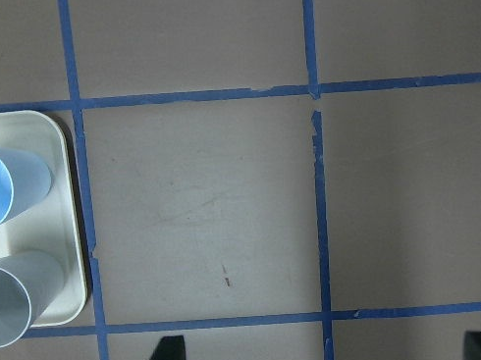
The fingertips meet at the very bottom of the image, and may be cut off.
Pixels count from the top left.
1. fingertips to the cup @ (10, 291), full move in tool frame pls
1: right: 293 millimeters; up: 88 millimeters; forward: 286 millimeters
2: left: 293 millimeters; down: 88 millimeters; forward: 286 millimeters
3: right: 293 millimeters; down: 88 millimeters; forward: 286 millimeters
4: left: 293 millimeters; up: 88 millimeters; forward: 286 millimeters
2
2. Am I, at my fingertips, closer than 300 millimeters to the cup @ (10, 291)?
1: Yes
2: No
2
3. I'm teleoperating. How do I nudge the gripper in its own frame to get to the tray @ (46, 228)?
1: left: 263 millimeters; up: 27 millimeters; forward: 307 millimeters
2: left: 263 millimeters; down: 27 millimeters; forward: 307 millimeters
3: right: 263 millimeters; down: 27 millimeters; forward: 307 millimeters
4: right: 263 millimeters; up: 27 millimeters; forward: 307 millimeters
2
